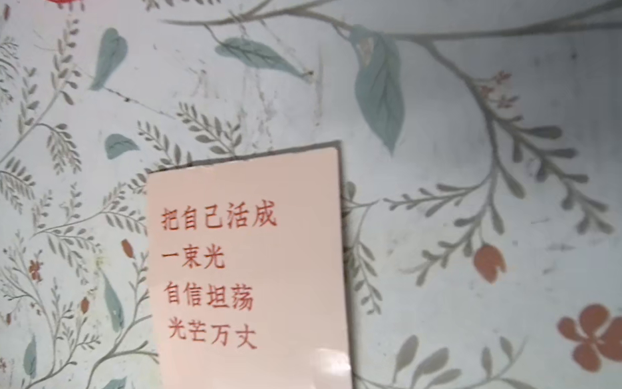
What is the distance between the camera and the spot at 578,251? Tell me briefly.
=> 14.2 cm.
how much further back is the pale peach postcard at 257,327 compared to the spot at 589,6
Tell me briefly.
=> Looks like 4.1 cm.
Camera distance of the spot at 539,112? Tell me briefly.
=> 14.3 cm, roughly.
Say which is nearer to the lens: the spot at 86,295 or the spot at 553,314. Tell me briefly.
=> The spot at 553,314, by the look of it.
